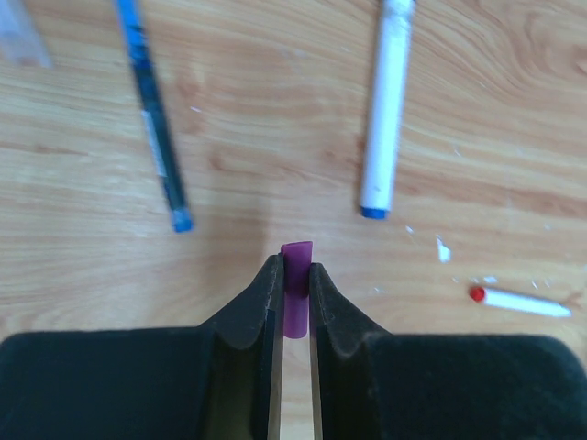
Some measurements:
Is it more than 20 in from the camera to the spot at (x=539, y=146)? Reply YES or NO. NO
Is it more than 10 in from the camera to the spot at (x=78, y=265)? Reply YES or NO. NO
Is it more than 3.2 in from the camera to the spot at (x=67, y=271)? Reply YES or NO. YES
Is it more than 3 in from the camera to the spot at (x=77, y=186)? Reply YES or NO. YES
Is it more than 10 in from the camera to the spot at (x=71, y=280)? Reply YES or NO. NO
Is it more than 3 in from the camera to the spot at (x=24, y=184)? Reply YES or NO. YES
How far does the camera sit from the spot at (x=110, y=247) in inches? 6.7 in
